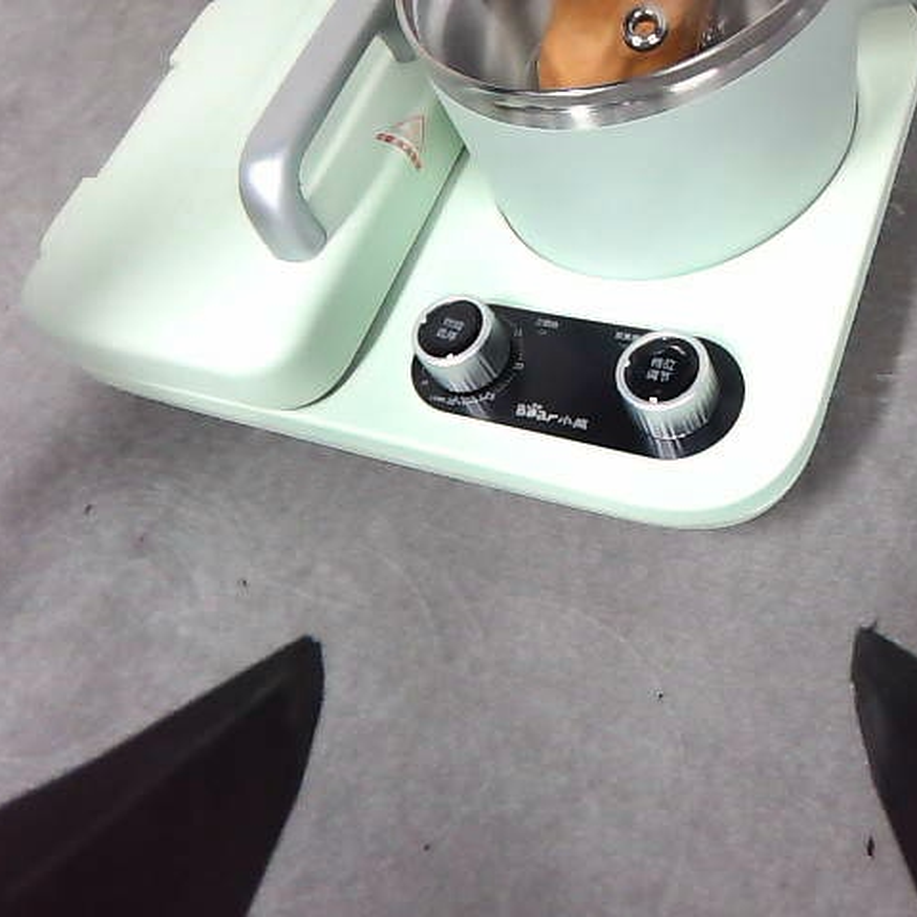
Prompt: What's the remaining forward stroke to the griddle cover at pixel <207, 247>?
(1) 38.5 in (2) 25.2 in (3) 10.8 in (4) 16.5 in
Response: (3) 10.8 in

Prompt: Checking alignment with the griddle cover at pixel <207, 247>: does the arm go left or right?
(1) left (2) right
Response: (1) left

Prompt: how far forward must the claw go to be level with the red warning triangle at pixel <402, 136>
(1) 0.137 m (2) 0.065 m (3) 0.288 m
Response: (3) 0.288 m

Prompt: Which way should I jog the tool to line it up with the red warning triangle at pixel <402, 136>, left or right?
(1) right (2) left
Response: (2) left

